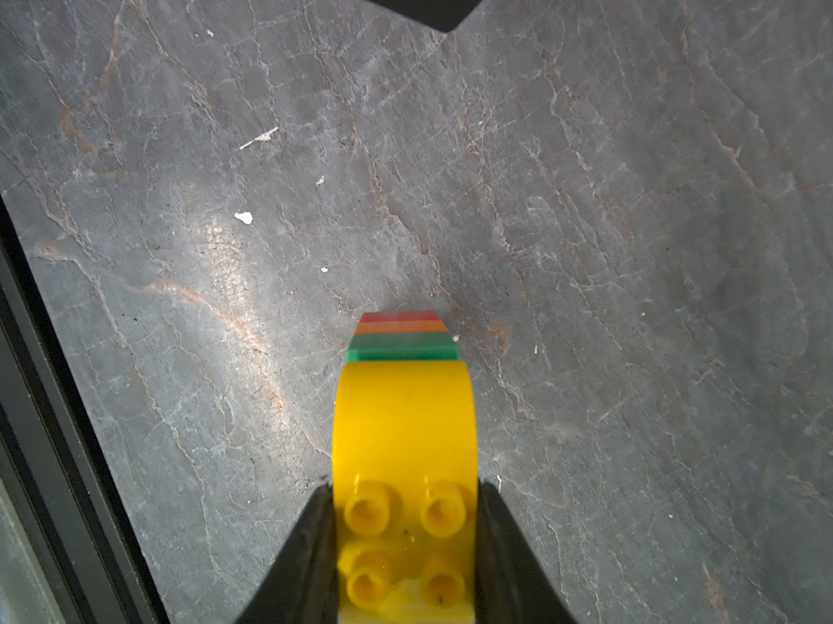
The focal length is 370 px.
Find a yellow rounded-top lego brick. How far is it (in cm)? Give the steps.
Pixel: (406, 441)
Endpoints: (333, 493), (476, 493)
Size in the image = 476 − 333 = 143 px
Actual size ≈ 3.1 cm
Distance = focal length × actual size / size in the image = 370 × 3.1 / 143 = 8.0 cm
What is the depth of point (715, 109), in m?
0.223
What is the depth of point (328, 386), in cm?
24.1
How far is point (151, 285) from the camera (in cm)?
23.0
